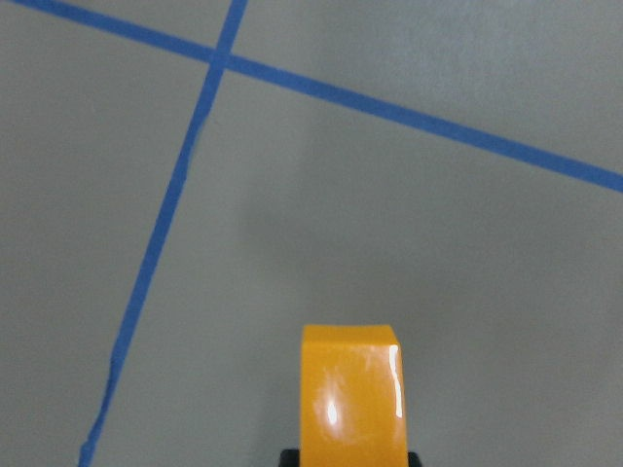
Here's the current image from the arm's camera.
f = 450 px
<question>What is the depth value of the surface at (91, 156)? In centimeters, please. Format: JSON</question>
<answer>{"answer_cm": 28.5}</answer>
<question>If you measured straight from the surface at (604, 280) to the surface at (396, 143) with a ruler, what would you get? In centimeters, please. Format: JSON</question>
<answer>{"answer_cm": 14.3}</answer>
<question>What's the as-the-crow-flies distance from the surface at (47, 118) to the surface at (492, 68)? In centimeters, please. Format: JSON</question>
<answer>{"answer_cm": 27.8}</answer>
